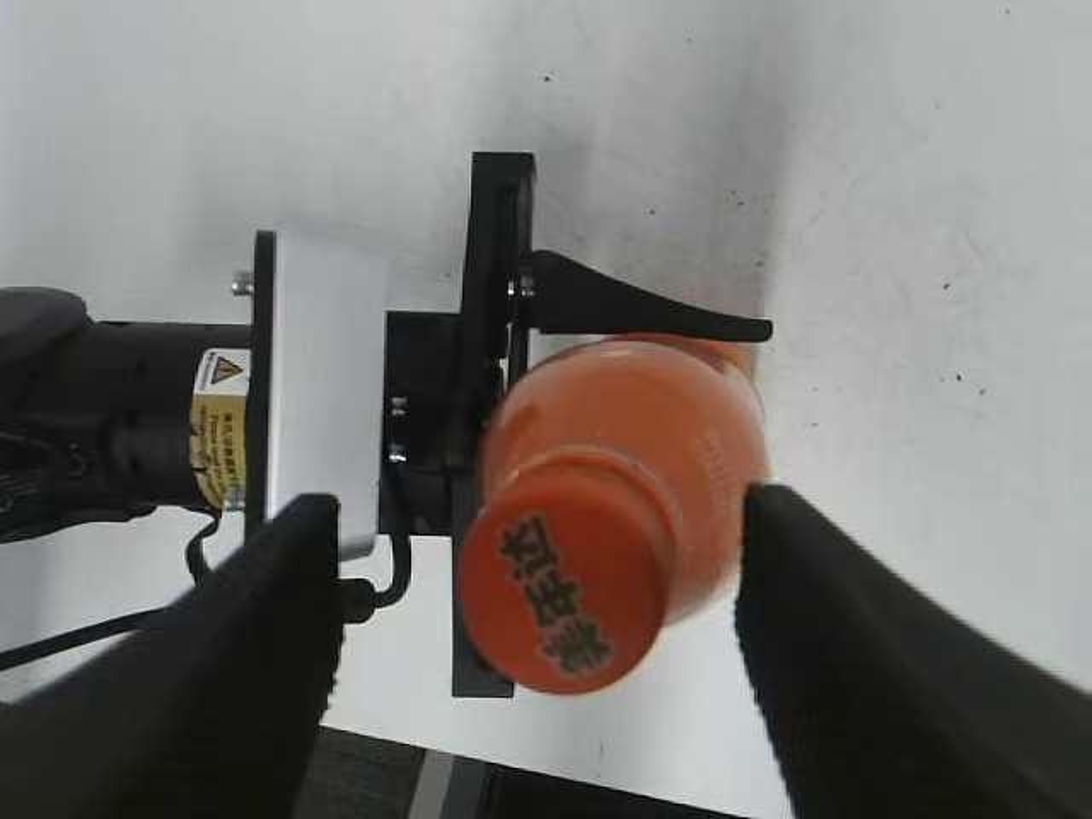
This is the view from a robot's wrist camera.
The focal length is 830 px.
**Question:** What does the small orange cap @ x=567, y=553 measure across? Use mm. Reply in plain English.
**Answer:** The small orange cap @ x=567, y=553: about 27 mm.

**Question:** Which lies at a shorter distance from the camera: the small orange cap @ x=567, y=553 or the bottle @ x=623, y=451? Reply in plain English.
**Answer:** I'd say the small orange cap.

